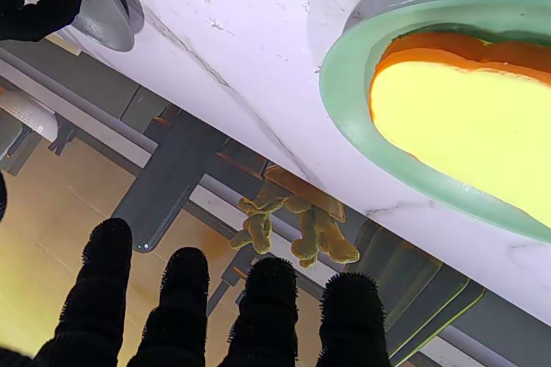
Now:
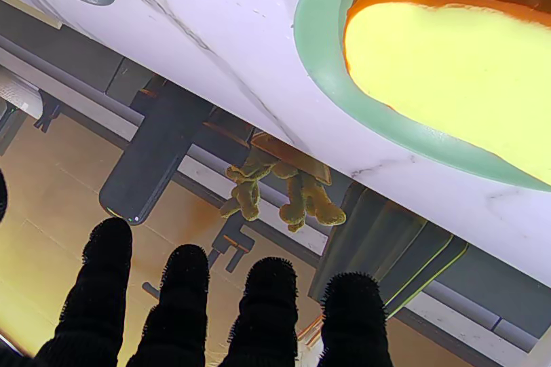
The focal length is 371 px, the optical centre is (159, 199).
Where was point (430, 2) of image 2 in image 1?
[463, 65]
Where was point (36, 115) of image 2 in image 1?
[51, 138]
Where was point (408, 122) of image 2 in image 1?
[430, 171]
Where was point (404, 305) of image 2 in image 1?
[419, 349]
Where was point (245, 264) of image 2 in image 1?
hidden
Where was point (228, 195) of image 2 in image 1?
[239, 227]
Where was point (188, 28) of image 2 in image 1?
[208, 64]
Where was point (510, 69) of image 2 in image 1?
[543, 133]
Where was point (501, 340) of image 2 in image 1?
out of view
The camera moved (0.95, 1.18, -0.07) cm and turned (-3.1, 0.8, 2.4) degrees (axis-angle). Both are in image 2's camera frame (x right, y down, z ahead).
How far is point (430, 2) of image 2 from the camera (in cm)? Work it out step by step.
Match in image 1: (463, 65)
Lens distortion: small
Corrected for the turn = (463, 65) rotated by (3.1, -0.8, -2.4) degrees = (455, 31)
Parallax in y = 31 - 2 = 29 px
Pixels from centre = 31 - 199 = -168 px
Depth = (focal length · move down - pixels from centre · move ahead) / parallax = (371 · 1.18 - (-168) · (-0.07)) / 29 = (437.78 - 11.76) / 29 = 426.02 / 29 = 14.7 cm
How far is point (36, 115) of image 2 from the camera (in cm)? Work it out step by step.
Match in image 1: (51, 138)
Lens distortion: small
Corrected for the turn = (51, 138) rotated by (3.1, -0.8, -2.4) degrees = (41, 122)
Parallax in y = 122 - 115 = 7 px, too small to triangulate
Depth ≈ 64.4 cm
